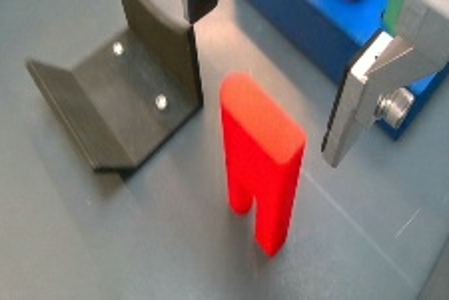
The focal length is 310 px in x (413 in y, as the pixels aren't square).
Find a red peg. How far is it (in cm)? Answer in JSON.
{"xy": [264, 149], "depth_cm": 15.9}
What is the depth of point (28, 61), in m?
0.278
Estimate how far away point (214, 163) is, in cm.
27.2
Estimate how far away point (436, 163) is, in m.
0.269
